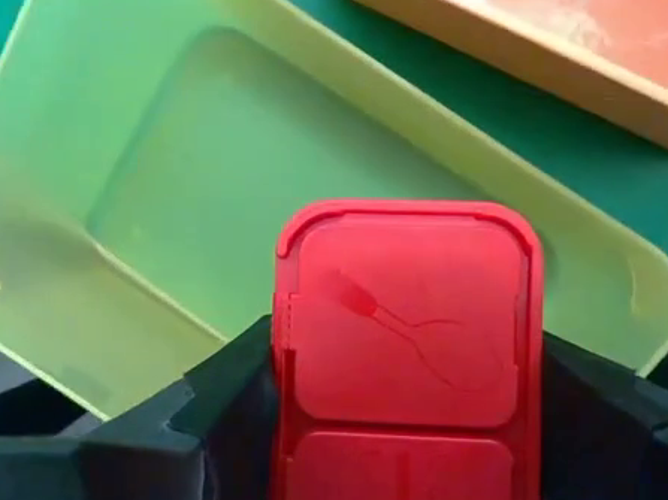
spatial distance point (387, 472) to the red-lidded spice tin @ (408, 318): 1 inch.
spatial distance the yellow-green tray @ (162, 206) to point (88, 308): 2 inches.
spatial distance point (169, 267) to point (522, 93): 6 inches.
spatial distance point (540, 366) to point (638, 158): 6 inches.
the yellow-green tray @ (162, 206) camera range: 8 inches.
